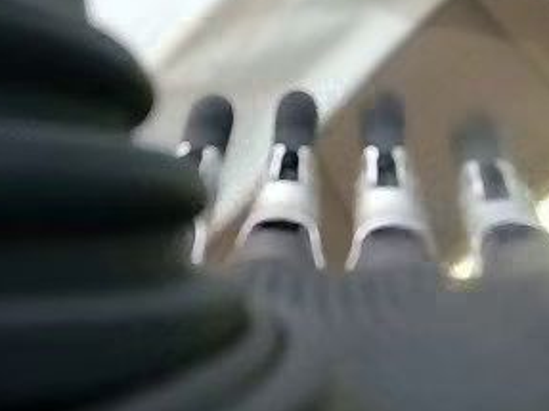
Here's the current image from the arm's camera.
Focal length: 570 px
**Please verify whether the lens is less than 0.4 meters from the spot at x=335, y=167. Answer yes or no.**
No

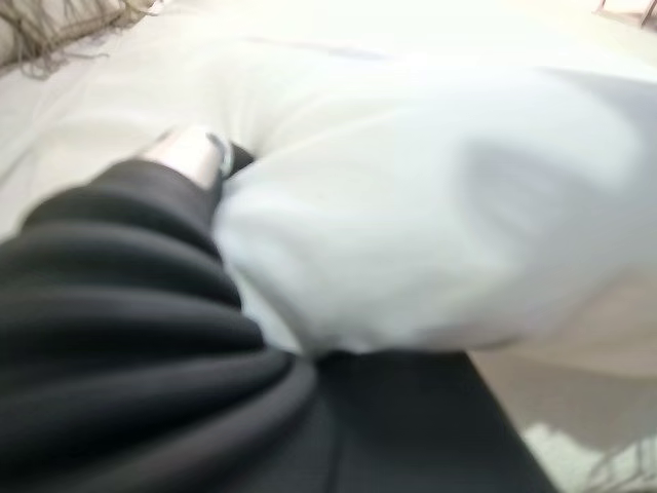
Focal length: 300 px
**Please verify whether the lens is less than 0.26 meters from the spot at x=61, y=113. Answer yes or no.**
No

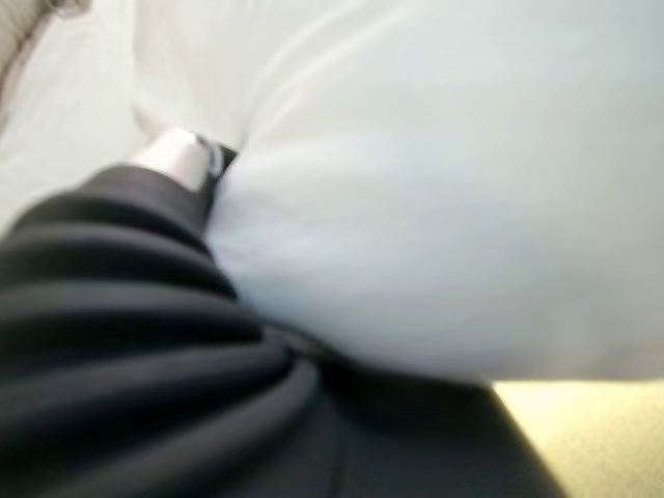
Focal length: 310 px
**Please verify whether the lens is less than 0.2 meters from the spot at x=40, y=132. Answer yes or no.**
No

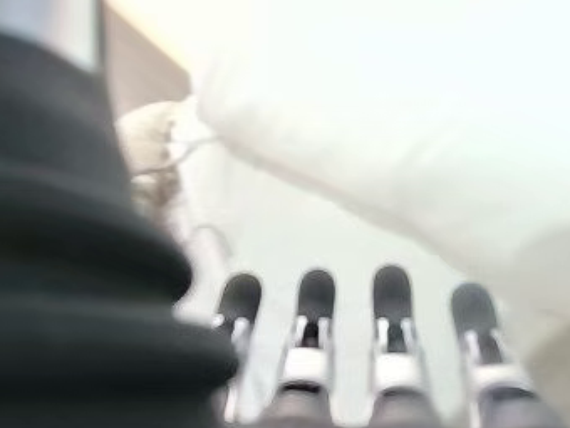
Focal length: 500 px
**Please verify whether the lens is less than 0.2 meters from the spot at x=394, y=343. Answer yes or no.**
Yes

